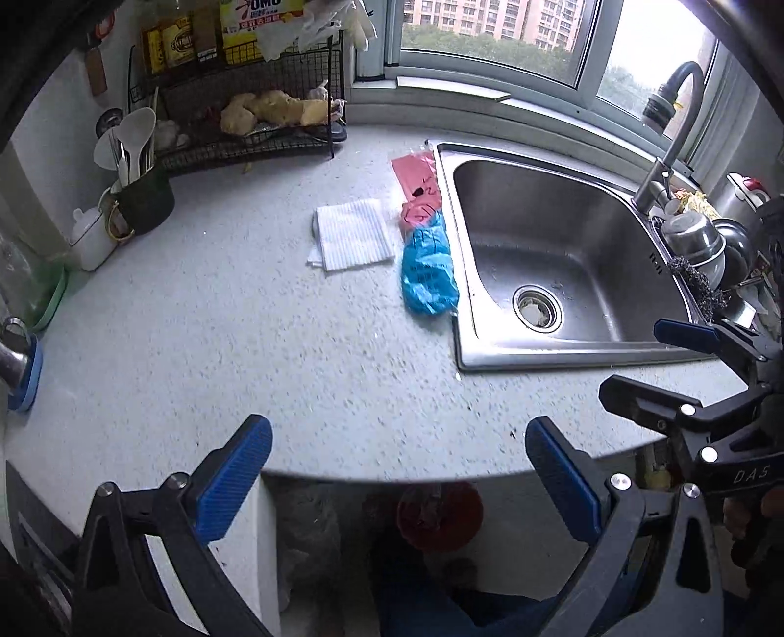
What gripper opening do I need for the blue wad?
4.8 cm

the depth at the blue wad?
26.3 cm

